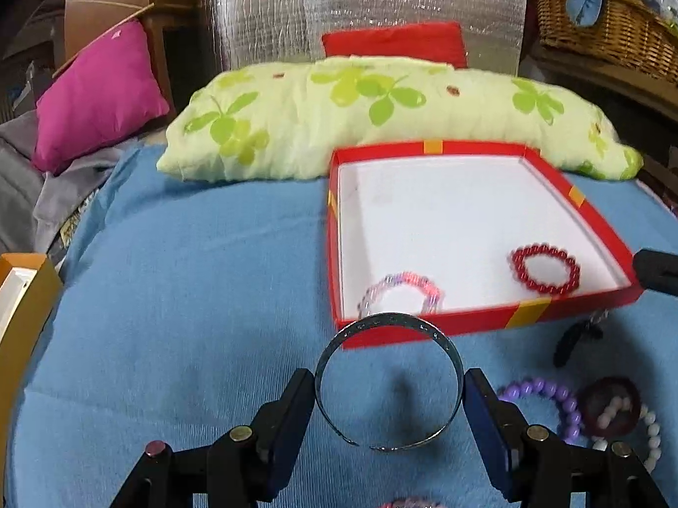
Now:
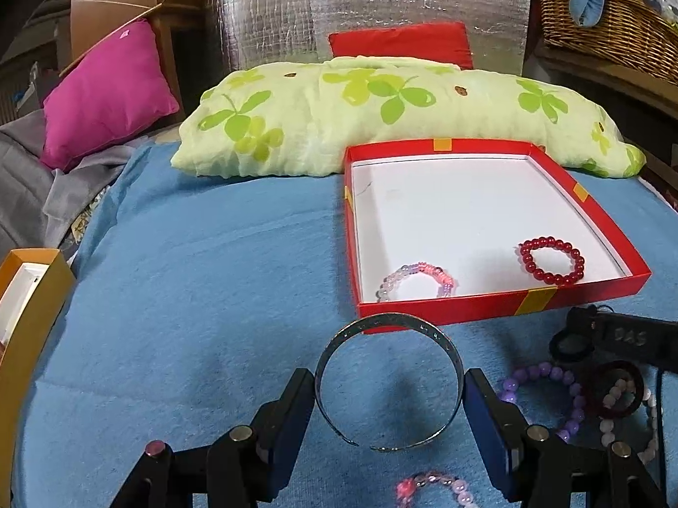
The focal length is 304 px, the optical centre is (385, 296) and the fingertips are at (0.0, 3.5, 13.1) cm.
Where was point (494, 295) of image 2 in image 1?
[483, 306]
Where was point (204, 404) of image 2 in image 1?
[182, 420]
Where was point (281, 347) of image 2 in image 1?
[259, 361]
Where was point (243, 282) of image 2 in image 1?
[224, 292]
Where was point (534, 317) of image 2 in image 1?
[526, 330]
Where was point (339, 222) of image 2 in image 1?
[322, 229]
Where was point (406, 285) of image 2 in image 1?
[390, 297]
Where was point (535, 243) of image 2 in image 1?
[528, 250]
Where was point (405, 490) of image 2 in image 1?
out of view
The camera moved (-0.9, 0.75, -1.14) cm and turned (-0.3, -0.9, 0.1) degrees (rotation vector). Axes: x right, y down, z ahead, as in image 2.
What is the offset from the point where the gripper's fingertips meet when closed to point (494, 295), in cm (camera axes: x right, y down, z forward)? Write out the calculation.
Match in image 1: (483, 306)
Lens distortion: small
Without the rotation = (483, 306) rotated by (0.3, 0.9, -0.1) degrees = (488, 304)
Disparity in y = 304 - 295 = 9 px, too small to triangulate
Estimated depth ≈ 18.6 cm
Right of the camera ≈ 7.0 cm
Down from the camera ≈ -0.1 cm
From the fingertips = (right, down, depth) - fingertips = (7.0, -0.1, 18.6) - (0.0, 3.5, 13.1) = (7.0, -3.6, 5.5) cm
Is that point where the fingertips would close? no
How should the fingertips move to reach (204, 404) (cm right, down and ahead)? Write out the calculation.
Match in image 1: (182, 420)
Lens distortion: too large to triangulate
Estimated depth ≈ 16.5 cm
Right of the camera ≈ -11.9 cm
Down from the camera ≈ 7.1 cm
From the fingertips = (right, down, depth) - fingertips = (-11.9, 7.1, 16.5) - (0.0, 3.5, 13.1) = (-11.9, 3.6, 3.4) cm
Is that point where the fingertips would close? no
